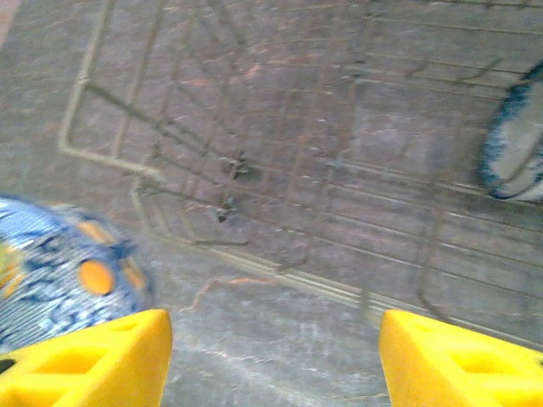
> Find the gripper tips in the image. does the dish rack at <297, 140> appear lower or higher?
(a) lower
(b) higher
b
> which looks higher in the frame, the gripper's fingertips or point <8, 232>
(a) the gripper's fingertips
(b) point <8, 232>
b
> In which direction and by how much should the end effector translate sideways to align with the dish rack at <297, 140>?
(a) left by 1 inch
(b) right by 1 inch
b
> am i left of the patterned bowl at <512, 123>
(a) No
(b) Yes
b
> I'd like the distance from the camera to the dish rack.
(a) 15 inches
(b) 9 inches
a
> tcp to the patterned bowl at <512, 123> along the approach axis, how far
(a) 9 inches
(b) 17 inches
a
